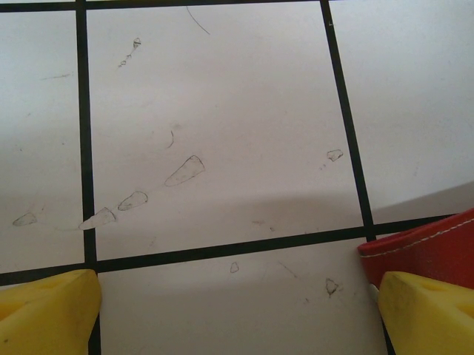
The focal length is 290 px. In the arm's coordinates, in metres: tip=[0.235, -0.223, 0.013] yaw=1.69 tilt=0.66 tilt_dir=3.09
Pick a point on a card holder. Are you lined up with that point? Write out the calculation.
Card holder: pixel (433, 248)
Spot straight below the gripper: (237, 282)
Offset right in the picture ≈ 0.063 m
Offset up in the picture ≈ 0.012 m
Picture right, in the arm's axes = (cos(yaw), sin(yaw)) = (cos(1.69), sin(1.69)) = (-0.119, 0.993)
Picture up, in the arm's axes = (-sin(yaw), cos(yaw)) = (-0.993, -0.119)
Move = offset right × picture right + offset up × picture up = 0.063 × (-0.119, 0.993) + 0.012 × (-0.993, -0.119) = (-0.019, 0.061) m
New position = tip + move = (0.235, -0.223) + (-0.019, 0.061) = (0.216, -0.162) m
Distance to move = √((-0.019)² + 0.061²) = 0.064 m
Lined up (within 0.02 m)? 0.064 ≥ 0.02, so no
